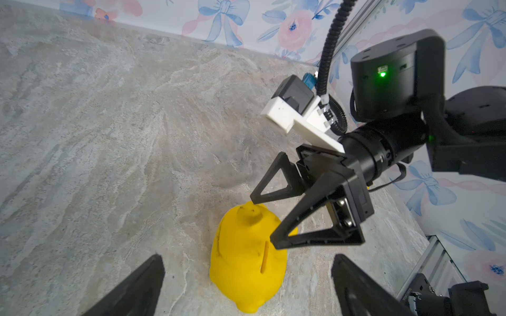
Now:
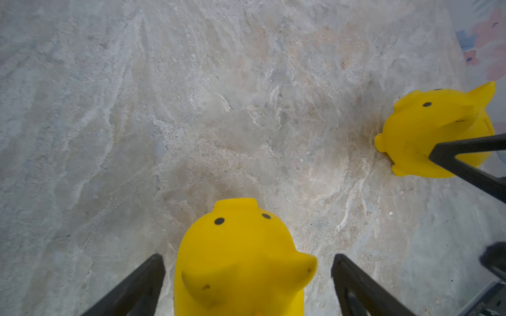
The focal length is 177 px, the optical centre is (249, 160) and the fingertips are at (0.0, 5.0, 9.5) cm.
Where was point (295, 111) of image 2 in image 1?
[260, 162]
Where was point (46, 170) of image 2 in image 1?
[102, 206]
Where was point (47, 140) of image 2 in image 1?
[104, 186]
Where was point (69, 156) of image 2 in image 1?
[117, 195]
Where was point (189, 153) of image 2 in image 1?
[195, 191]
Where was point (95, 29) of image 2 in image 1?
[136, 119]
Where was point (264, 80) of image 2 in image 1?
[239, 144]
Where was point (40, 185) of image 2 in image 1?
[97, 216]
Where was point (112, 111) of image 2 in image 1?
[145, 166]
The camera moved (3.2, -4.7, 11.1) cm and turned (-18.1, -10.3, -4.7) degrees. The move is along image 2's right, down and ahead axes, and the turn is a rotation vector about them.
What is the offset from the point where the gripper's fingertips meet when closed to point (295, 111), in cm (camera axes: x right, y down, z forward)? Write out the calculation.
Same point in image 1: (260, 162)
Lens distortion: small
Without the rotation = (260, 162) rotated by (18.1, 10.3, 4.7) degrees = (296, 106)
Parallax in y = 106 - 111 = -5 px, too small to triangulate
Depth by eye ≈ 24.8 cm
Right of the camera ≈ 6.5 cm
Down from the camera ≈ -6.5 cm
From the fingertips = (right, down, depth) - fingertips = (6.5, -6.5, 24.8) - (0.0, 5.0, 9.5) = (6.5, -11.5, 15.3) cm
If I closed now, would that point be between the fingertips? no
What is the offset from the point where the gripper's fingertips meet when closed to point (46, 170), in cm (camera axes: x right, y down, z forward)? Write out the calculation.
Same point in image 1: (102, 206)
Lens distortion: small
Without the rotation = (102, 206) rotated by (18.1, 10.3, 4.7) degrees = (151, 138)
Parallax in x = 151 - 46 = 105 px
Pixels from centre = 151 - 249 = -98 px
Depth = (focal length × move right - pixels from centre × move ahead) / parallax = (177 × 3.2 - (-98) × 11.1) / 105 = (566.4 - (-1087.8)) / 105 = 1654.2 / 105 = 15.8 cm
Right of the camera = (x - centre x) × depth / focal length = (46 - 249) × 15.8 / 177 = -18.1 cm
Down from the camera = (y - centre y) × depth / focal length = (170 - 160) × 15.8 / 177 = 0.9 cm
From the fingertips = (right, down, depth) - fingertips = (-18.1, 0.9, 15.8) - (0.0, 5.0, 9.5) = (-18.1, -4.1, 6.3) cm
If I closed now, would that point be between the fingertips? no
